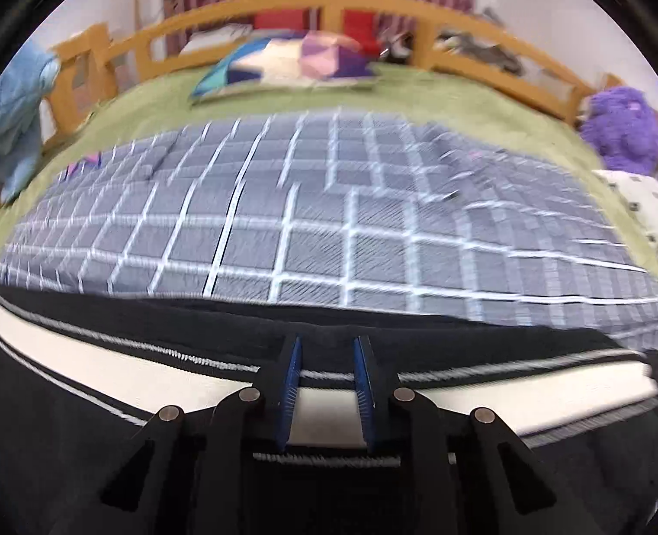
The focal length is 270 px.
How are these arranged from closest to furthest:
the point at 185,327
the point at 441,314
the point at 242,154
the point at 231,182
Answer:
1. the point at 185,327
2. the point at 441,314
3. the point at 231,182
4. the point at 242,154

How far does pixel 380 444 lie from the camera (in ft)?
0.197

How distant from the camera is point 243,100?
388 mm

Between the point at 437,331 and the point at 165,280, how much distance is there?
0.162 metres

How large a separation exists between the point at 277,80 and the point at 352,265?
16.76 inches

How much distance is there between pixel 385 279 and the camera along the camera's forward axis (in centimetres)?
15.6

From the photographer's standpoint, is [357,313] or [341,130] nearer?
[357,313]

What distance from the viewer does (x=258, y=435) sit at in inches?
2.38

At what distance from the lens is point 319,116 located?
30.1 centimetres

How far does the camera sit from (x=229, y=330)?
12.2 centimetres

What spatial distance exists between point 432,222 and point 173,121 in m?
0.443

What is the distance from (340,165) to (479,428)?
0.759ft

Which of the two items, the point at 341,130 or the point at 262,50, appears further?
the point at 262,50

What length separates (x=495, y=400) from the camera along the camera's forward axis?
9.5 centimetres

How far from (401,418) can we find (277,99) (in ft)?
1.522

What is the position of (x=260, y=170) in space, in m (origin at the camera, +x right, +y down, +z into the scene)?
(-0.063, -0.090, 0.231)

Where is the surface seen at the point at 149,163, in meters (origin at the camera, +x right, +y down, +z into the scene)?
(-0.212, -0.125, 0.248)

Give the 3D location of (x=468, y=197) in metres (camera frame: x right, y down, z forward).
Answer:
(0.126, -0.064, 0.213)

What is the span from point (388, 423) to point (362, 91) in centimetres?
51.4

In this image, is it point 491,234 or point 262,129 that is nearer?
point 491,234

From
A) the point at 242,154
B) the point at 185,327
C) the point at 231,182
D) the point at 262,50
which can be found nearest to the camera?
the point at 185,327

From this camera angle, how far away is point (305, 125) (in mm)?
288

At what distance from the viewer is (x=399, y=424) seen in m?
0.065
